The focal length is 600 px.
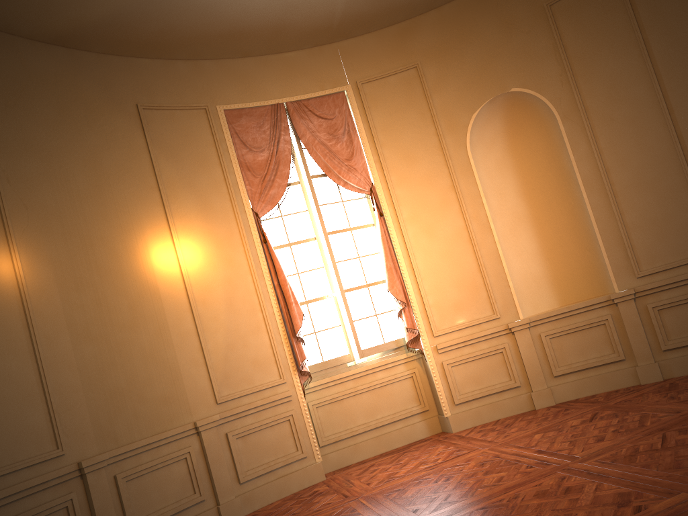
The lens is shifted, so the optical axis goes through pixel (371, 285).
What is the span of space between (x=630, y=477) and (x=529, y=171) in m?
3.91

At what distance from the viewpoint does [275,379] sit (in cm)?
556

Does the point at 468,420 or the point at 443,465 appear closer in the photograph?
the point at 443,465

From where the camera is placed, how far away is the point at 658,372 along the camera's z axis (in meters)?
5.50

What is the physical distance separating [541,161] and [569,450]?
3344mm

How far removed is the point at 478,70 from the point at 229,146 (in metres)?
2.66

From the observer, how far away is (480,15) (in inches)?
241

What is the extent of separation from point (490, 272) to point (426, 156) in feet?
4.55

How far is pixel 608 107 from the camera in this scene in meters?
5.61

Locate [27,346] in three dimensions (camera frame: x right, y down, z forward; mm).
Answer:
(-2374, 420, 4116)

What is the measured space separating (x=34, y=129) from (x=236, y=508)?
3457 millimetres

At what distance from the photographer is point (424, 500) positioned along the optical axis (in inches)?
156

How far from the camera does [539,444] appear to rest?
14.9 feet

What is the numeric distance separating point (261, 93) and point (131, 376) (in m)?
3.12

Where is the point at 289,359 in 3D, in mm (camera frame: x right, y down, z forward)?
(-776, 706, 5666)

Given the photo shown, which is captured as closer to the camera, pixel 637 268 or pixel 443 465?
pixel 443 465

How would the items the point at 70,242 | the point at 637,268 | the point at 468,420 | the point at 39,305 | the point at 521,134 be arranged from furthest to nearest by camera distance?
the point at 521,134 → the point at 468,420 → the point at 637,268 → the point at 70,242 → the point at 39,305

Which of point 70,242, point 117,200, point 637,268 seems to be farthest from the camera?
point 637,268

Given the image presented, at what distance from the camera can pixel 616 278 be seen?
5.69m

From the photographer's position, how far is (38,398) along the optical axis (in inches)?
160

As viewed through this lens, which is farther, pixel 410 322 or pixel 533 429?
pixel 410 322

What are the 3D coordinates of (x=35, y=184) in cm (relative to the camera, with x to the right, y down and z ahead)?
(-256, -77, 455)

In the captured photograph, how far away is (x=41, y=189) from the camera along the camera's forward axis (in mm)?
4570
